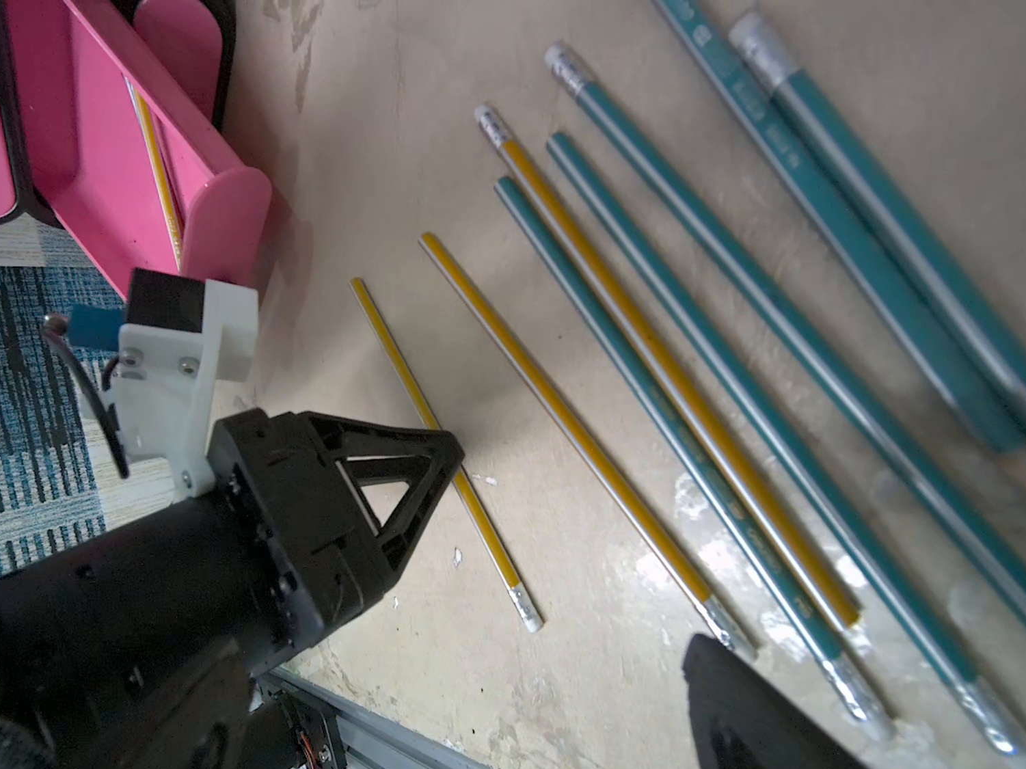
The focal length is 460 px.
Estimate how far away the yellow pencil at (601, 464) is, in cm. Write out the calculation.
Physical span ≈ 18.8 cm
Edge pixels: (427, 233), (748, 659)
Span in the image = sqrt((748 - 427)^2 + (659 - 233)^2) = 533 px
Depth = focal length * physical span / span in the image = 460 * 18.8 / 533 = 16.2 cm
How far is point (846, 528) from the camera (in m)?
0.115
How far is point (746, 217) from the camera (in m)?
0.122
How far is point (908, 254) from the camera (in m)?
0.098
